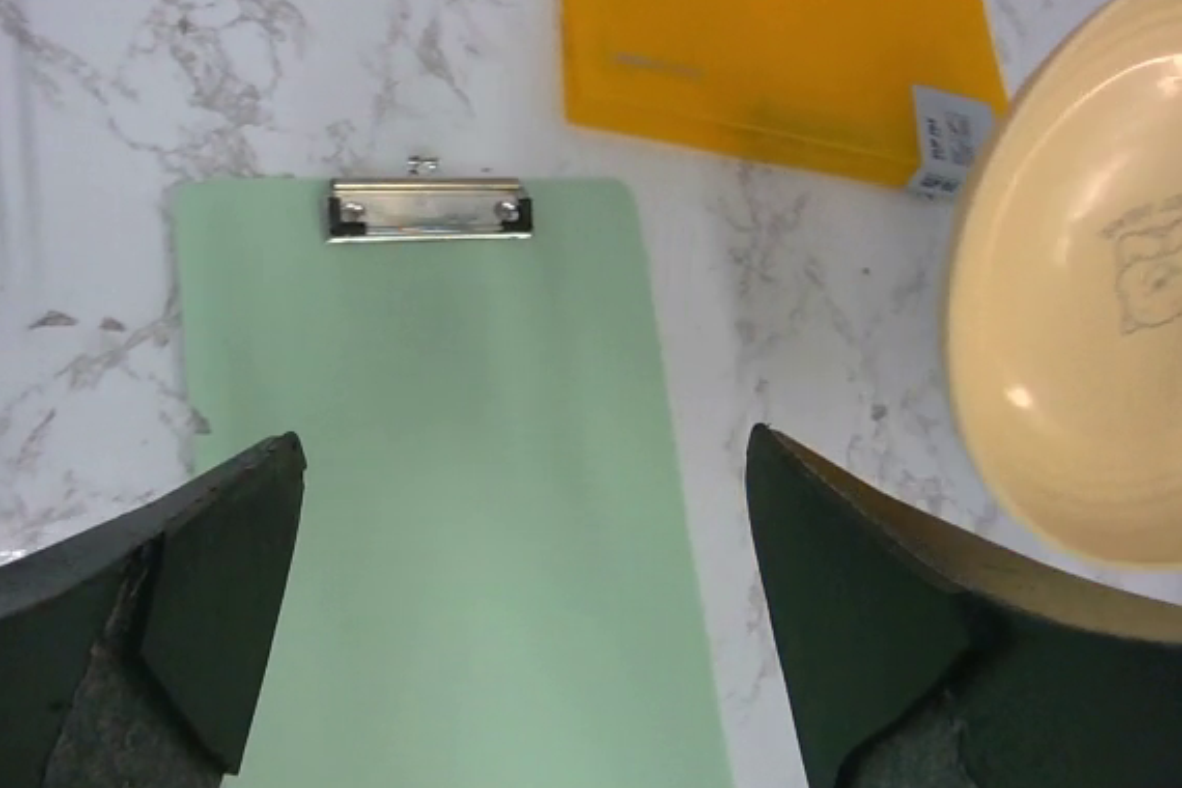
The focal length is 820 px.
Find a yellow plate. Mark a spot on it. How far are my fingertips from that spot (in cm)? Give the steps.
Where the fingertips would meet: at (521, 454), depth ≈ 14.9 cm
Yellow plate: at (1064, 287), depth ≈ 25.9 cm
Forward = object depth - fingertip depth = 25.9 - 14.9 = 11.0 cm
Right of the fingertips ≈ 17.4 cm
Down from the fingertips ≈ -4.0 cm
Straight-line distance = √(forward² + right² + down²) = √(11.0² + 17.4² + (-4.0)²) = 21.0 cm
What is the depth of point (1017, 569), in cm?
8.4
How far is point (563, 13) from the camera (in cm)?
41.6
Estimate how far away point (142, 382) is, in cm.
31.7
